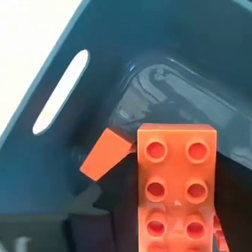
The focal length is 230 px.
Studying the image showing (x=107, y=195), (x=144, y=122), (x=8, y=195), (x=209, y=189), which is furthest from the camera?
(x=144, y=122)

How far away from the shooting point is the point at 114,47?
133 mm

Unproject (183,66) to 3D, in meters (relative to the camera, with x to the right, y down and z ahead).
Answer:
(0.041, -0.042, 0.159)

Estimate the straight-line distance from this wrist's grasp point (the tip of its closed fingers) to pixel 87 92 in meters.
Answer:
0.068

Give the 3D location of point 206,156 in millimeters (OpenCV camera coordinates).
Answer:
(30, 11, 82)

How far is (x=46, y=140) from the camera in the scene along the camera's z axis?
131 mm

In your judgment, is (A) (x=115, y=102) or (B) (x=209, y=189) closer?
(B) (x=209, y=189)

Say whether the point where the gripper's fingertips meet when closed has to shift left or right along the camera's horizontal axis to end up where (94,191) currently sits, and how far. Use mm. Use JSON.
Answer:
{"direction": "left", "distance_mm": 31}

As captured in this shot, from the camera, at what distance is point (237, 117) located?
156 millimetres

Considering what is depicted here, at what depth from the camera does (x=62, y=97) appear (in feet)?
0.592

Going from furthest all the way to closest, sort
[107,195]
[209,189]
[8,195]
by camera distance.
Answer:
[8,195] > [209,189] > [107,195]

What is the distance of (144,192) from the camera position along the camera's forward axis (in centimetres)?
9.0

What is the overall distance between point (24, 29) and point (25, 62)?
0.082 feet

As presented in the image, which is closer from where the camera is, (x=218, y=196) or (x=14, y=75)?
(x=218, y=196)

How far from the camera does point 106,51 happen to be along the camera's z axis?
0.130 meters

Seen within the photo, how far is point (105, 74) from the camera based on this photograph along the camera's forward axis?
14.6 centimetres

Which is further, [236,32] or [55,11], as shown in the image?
[55,11]

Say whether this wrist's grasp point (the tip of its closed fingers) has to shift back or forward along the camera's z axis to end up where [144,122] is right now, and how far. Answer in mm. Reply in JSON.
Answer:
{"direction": "forward", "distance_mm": 59}

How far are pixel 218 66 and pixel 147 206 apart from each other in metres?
0.098

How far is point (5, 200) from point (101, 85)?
0.082m

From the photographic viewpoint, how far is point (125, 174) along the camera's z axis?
7.9 cm

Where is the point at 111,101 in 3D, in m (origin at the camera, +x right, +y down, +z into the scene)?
(-0.010, -0.018, 0.167)

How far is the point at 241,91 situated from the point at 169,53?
0.056m

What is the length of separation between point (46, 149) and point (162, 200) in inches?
3.05

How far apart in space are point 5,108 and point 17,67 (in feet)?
0.110

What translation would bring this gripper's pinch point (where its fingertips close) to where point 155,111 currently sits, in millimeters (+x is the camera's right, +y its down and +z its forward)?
(0, -29, 58)

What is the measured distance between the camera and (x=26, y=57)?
7.18 inches
